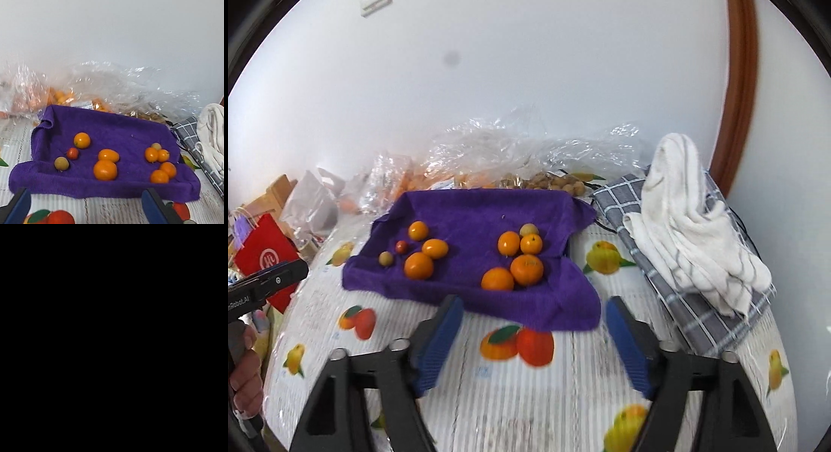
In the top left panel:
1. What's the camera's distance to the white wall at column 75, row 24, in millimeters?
Maybe 410 mm.
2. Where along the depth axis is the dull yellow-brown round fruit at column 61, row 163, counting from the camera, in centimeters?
About 27.4 cm from the camera.
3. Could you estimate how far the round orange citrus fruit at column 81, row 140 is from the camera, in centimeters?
Its depth is about 33.0 cm.
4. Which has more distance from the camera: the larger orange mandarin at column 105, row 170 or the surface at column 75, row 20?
The surface at column 75, row 20, I'd say.
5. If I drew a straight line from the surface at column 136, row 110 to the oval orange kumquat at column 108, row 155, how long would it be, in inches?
Looks like 7.7 in.
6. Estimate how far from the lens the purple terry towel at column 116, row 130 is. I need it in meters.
It's about 0.431 m away.
